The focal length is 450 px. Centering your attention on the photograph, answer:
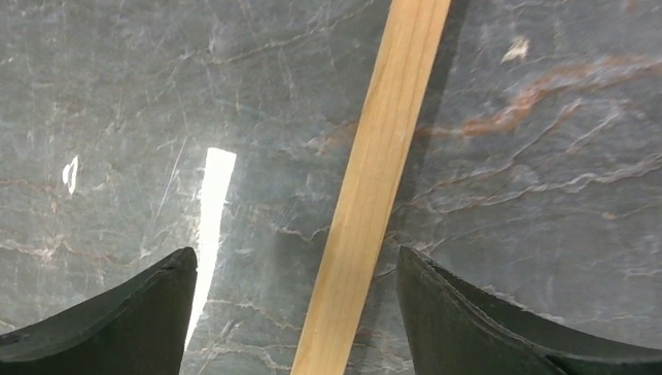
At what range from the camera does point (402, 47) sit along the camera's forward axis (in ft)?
0.545

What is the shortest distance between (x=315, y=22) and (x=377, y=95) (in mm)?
44

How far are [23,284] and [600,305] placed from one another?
25.6 cm

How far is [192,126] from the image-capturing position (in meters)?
0.193

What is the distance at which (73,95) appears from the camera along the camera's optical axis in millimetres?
201

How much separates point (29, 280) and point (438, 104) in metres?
0.208

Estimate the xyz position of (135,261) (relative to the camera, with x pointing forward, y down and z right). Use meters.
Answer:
(0.198, 0.034, -0.091)

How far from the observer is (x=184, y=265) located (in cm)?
12.9

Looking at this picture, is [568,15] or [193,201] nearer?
[568,15]

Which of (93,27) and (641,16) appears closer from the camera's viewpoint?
(641,16)

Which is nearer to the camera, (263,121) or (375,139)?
(375,139)

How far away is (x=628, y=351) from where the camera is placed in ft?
0.221

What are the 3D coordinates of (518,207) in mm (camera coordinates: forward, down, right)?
(174, 8, 71)

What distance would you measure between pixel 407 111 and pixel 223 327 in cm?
12.0

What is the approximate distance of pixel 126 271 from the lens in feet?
0.653

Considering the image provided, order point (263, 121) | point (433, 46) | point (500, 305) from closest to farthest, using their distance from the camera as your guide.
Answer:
point (500, 305) → point (433, 46) → point (263, 121)

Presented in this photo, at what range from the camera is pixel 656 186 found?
16.7 cm

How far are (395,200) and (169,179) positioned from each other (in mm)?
100

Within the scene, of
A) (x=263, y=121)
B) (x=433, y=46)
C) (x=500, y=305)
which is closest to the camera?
(x=500, y=305)

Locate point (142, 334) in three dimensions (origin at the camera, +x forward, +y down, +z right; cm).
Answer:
(9.5, 3.3, -4.2)

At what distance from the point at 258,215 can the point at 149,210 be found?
52mm

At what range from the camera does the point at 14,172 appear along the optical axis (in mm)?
207

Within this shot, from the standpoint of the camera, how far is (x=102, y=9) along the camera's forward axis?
0.198m
